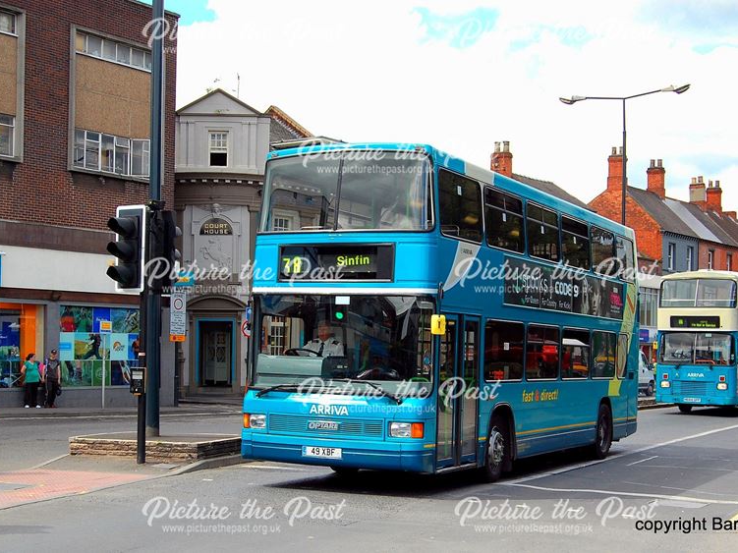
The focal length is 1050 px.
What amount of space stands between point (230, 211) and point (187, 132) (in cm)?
344

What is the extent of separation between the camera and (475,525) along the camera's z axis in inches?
410

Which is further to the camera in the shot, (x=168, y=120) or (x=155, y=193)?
(x=168, y=120)

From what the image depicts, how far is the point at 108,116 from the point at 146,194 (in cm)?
265

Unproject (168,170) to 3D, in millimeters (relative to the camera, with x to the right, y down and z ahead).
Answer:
(-6527, -3458, 34558)

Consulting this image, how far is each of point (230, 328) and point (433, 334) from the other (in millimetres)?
28418

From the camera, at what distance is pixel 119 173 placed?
3234 centimetres

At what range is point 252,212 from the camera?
1577 inches

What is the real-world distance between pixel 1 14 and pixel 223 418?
41.0 ft

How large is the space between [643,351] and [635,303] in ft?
142

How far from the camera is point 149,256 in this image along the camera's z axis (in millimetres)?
14291

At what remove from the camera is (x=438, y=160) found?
41.6ft

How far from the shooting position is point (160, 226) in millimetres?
14373

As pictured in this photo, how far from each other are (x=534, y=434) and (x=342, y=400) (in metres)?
3.97

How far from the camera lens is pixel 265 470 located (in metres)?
14.7

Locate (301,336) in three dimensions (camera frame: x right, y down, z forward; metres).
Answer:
(-0.81, 0.71, 12.59)

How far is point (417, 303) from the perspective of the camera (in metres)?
12.3

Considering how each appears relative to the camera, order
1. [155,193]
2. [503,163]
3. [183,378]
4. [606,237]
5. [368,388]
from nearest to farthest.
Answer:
[368,388], [155,193], [606,237], [183,378], [503,163]

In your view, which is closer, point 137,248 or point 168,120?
point 137,248

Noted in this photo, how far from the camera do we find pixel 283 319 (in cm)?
1272

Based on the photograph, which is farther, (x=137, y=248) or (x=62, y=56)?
(x=62, y=56)

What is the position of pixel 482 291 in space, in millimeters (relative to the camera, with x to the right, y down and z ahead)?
(1446, 189, 13447)

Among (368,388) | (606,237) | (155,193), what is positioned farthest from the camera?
(606,237)
